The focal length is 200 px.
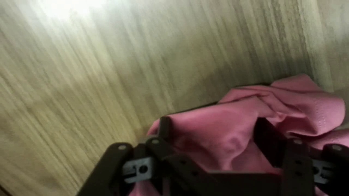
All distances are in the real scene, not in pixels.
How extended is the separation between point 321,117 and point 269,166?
0.052 meters

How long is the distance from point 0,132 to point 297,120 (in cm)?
24.3

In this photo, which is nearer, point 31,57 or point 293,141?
point 293,141

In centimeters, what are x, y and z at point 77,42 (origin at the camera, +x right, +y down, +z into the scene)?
(-7.3, -4.2, 14.9)

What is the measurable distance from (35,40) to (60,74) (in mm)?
29

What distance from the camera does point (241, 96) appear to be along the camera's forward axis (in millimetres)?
155

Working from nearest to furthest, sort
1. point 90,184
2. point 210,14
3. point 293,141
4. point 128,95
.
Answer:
point 90,184 < point 293,141 < point 210,14 < point 128,95

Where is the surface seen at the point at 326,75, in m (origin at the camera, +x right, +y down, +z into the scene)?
(0.118, -0.018, 0.156)

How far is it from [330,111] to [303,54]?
0.148 ft

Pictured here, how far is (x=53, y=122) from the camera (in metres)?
0.171

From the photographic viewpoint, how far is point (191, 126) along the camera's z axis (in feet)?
0.501

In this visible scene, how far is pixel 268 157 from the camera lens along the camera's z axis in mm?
139

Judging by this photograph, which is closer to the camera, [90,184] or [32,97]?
[90,184]

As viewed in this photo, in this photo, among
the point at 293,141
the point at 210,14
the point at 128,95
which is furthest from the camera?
the point at 128,95

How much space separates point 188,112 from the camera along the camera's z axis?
157 mm

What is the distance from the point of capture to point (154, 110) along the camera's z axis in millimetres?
167

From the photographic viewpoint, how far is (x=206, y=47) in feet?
0.489

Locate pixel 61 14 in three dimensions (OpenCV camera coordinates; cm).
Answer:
(-8.0, -6.0, 14.2)

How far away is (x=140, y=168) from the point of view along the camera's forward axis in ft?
0.374

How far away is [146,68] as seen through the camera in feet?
0.508

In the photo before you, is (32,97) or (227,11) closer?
(227,11)

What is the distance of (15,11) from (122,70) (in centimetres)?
8.3

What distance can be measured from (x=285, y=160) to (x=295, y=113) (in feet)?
0.207
